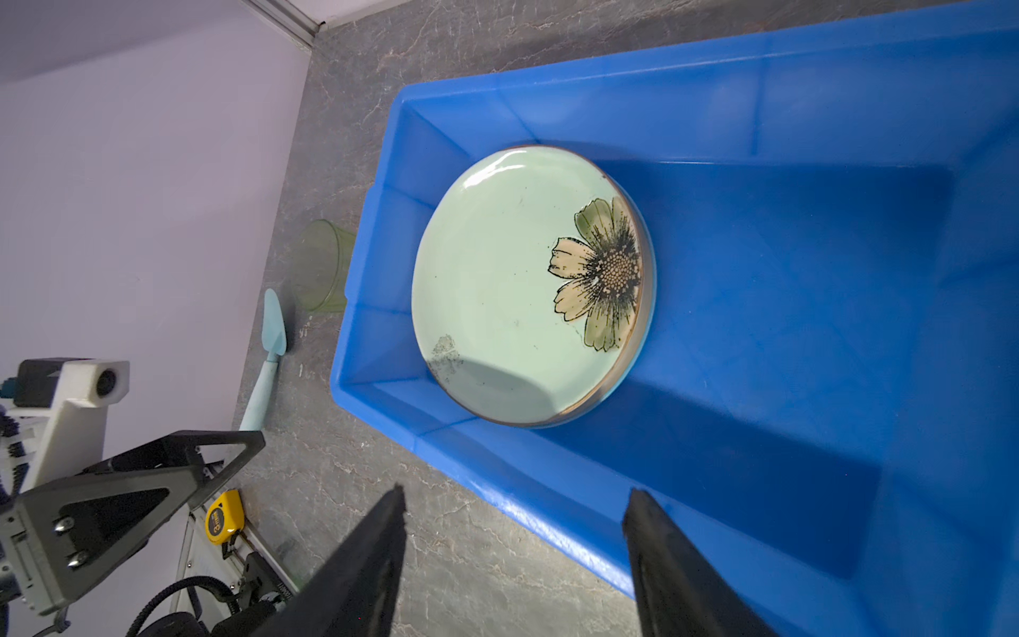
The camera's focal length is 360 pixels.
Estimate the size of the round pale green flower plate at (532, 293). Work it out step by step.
Real size: about 19.4 cm
Opposite edges: (494, 421), (573, 153)
Apparent size = sqrt((573 - 494)^2 + (421 - 153)^2) = 279 px
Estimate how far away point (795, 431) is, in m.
0.208
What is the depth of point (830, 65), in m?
0.148
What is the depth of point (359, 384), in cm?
30.4
